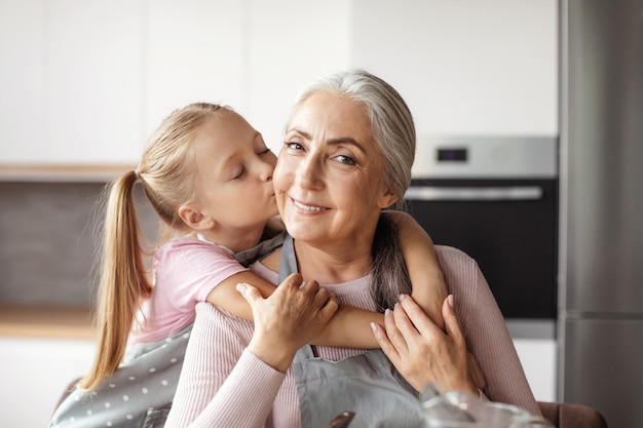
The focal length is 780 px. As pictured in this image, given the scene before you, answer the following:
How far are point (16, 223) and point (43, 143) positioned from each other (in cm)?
71

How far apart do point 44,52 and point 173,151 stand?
196cm

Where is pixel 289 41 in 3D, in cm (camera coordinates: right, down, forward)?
(-13, -69, 311)

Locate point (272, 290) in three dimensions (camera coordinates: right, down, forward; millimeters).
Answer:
(-89, 141, 1424)

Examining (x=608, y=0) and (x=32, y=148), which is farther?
(x=32, y=148)

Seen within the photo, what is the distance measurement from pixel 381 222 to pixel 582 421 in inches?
22.0

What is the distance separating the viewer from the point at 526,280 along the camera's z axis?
2828 mm

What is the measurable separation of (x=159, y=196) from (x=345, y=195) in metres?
0.49

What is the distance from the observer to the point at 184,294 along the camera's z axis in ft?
4.93

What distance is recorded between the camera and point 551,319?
2.81 m

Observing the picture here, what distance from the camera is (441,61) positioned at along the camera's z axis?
2.82m

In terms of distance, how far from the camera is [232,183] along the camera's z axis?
1.58 meters

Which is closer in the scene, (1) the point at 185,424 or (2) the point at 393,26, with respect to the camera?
(1) the point at 185,424

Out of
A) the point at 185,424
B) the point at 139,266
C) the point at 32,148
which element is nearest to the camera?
the point at 185,424

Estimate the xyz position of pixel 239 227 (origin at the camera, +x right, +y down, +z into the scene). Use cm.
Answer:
(-17, 3, 161)

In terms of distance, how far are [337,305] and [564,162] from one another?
165 centimetres

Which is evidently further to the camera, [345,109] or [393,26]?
[393,26]

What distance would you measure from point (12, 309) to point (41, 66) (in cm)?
115

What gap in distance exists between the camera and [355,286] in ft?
4.87

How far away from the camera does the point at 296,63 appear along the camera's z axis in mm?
3105

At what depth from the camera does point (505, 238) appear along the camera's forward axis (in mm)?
2848

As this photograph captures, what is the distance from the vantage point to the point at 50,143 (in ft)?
10.7

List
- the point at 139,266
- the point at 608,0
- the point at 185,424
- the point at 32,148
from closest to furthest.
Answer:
1. the point at 185,424
2. the point at 139,266
3. the point at 608,0
4. the point at 32,148
